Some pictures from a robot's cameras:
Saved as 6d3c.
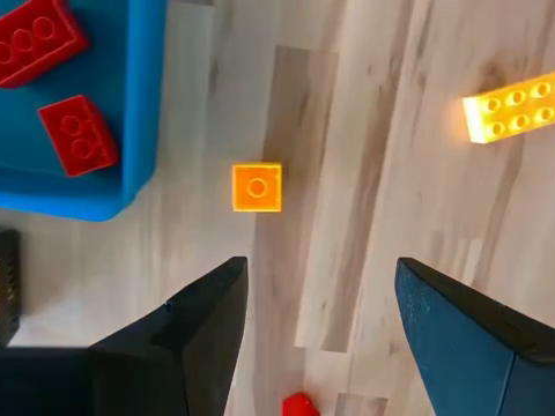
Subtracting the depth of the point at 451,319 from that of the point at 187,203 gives 21.4 cm.
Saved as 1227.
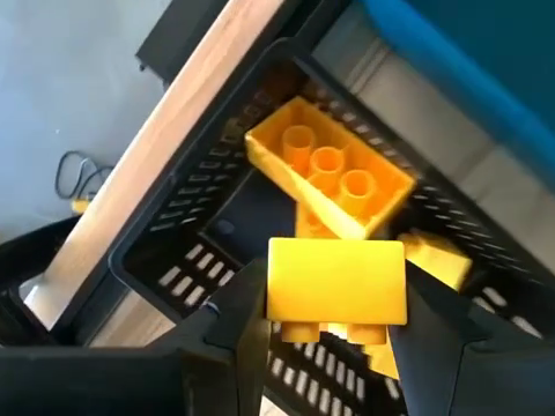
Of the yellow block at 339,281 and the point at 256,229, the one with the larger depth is the point at 256,229.
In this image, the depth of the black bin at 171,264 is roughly 17.1 cm.
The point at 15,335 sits 19.0 cm from the camera.
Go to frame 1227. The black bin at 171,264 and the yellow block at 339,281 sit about 10.4 cm from each other.
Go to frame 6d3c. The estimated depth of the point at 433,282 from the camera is 8.5 cm.
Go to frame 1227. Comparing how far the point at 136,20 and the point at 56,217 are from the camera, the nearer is the point at 136,20.
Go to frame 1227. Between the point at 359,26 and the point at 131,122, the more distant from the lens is the point at 131,122.
